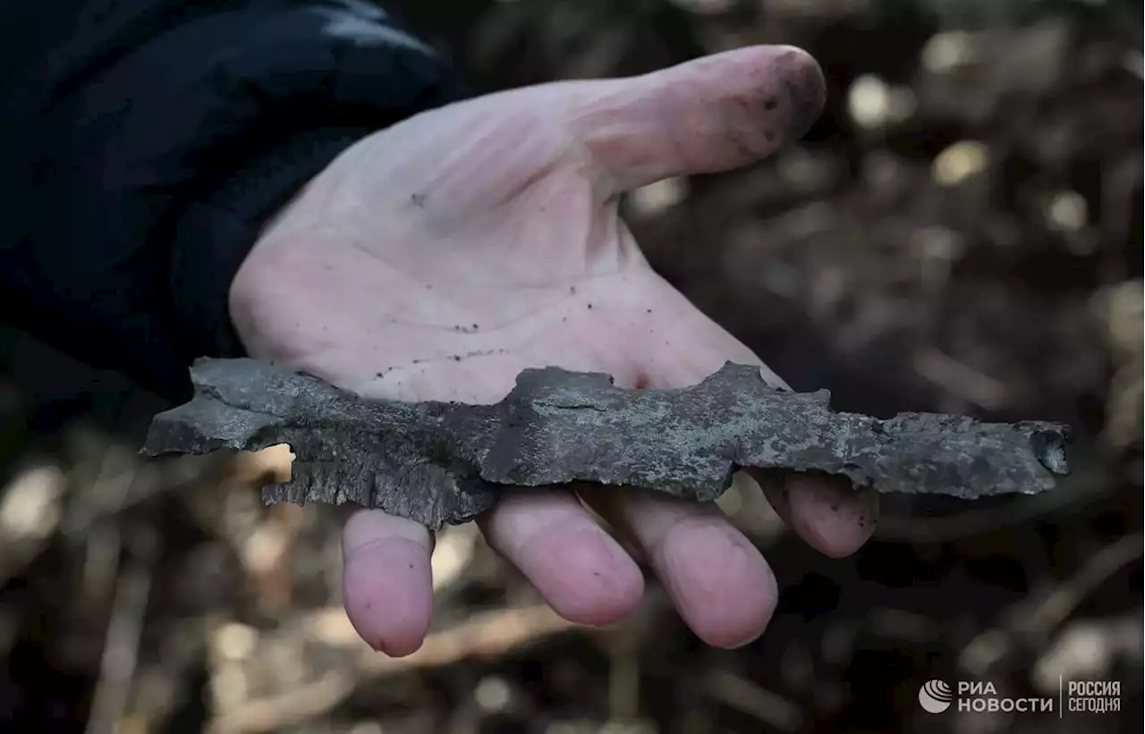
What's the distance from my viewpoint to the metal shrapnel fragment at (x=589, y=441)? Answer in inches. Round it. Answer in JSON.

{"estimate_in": 9}

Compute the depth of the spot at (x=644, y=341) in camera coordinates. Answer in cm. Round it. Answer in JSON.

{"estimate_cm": 27}

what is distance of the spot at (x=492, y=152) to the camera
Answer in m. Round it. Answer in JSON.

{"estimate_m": 0.29}

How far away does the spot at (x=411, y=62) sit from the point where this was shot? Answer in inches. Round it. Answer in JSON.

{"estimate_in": 12}

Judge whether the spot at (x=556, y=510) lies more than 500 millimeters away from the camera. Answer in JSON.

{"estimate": false}

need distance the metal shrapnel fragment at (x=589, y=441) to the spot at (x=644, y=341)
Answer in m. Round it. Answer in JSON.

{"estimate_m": 0.04}

